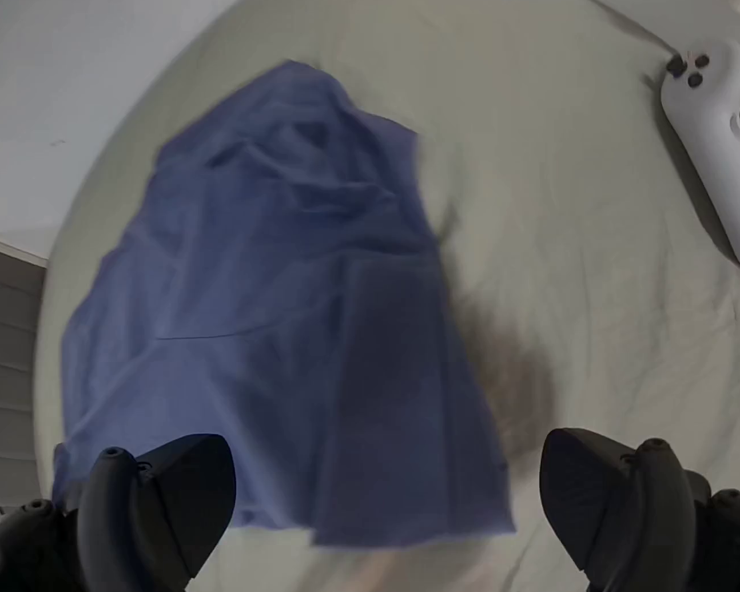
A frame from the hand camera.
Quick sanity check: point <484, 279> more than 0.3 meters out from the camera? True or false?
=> false
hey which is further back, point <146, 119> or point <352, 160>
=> point <146, 119>
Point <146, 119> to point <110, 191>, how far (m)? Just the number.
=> 0.173
